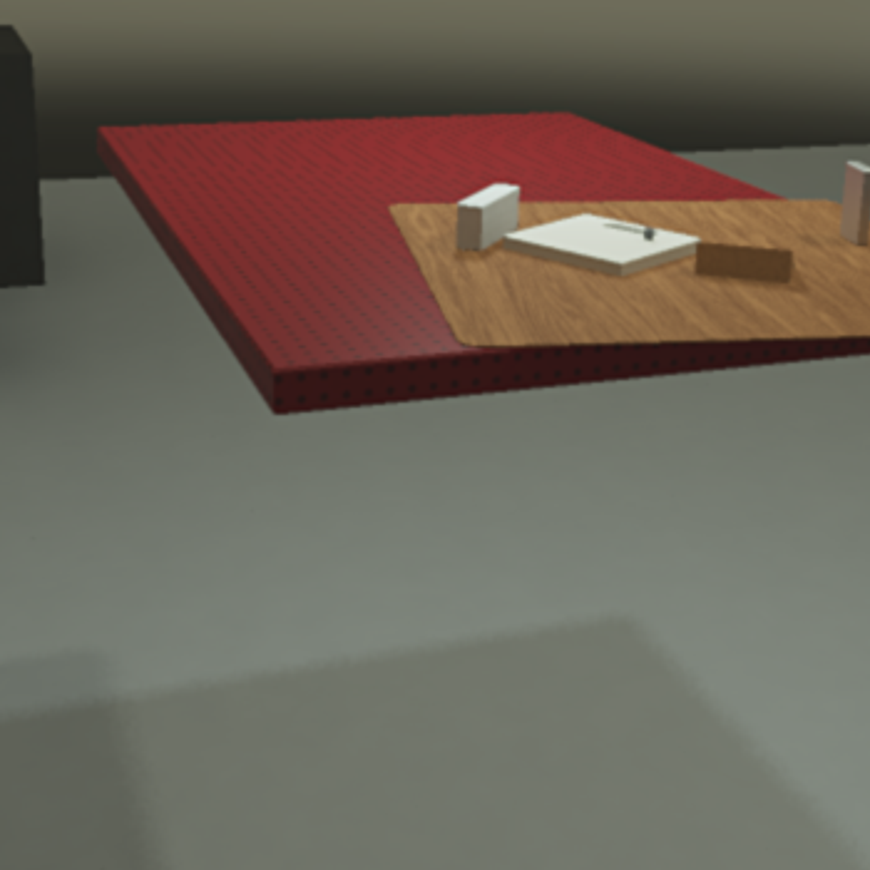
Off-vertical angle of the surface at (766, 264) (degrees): 0
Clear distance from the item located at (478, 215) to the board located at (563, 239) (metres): 0.011
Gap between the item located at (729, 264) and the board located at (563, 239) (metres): 0.011
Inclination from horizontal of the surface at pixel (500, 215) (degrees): 89
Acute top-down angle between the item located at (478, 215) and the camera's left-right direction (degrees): 67
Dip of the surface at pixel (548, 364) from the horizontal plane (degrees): 90
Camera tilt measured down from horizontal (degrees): 22
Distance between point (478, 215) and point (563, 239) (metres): 0.066
